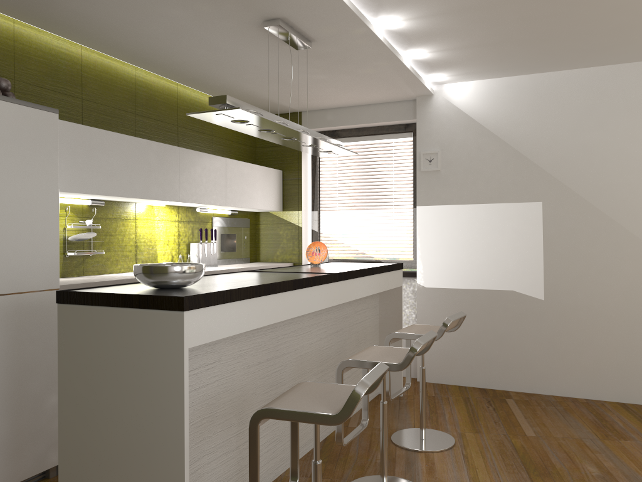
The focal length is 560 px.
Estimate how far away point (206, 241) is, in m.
4.958
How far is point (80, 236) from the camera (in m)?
3.761
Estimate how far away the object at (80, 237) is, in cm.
378.7
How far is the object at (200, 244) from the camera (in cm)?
489.2
